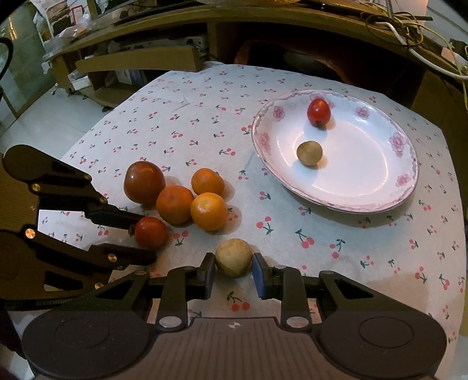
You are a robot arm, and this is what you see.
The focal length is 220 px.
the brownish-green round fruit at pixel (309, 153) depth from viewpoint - 191 millimeters.
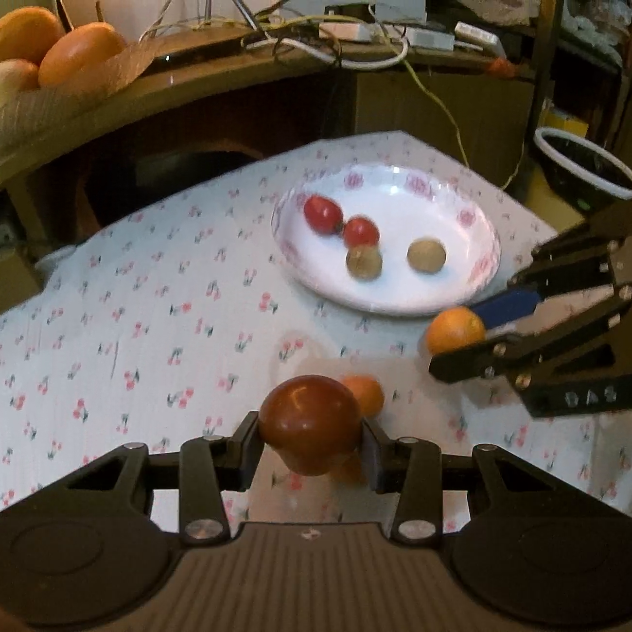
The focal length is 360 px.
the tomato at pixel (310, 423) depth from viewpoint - 127 millimeters.
